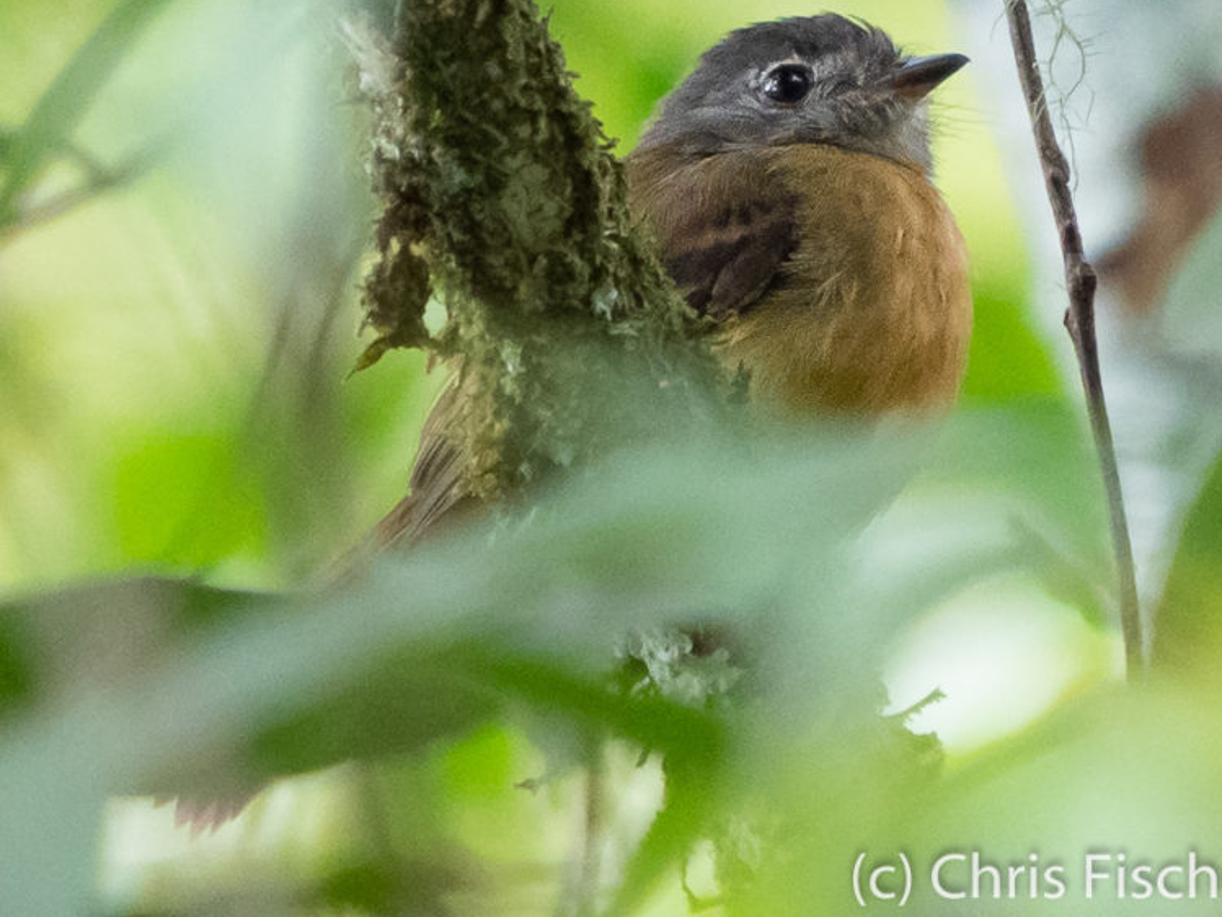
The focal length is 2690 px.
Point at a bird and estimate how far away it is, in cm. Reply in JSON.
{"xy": [774, 247], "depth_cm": 30.4}
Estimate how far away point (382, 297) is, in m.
0.23
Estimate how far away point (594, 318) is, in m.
0.23
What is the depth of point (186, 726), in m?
0.15
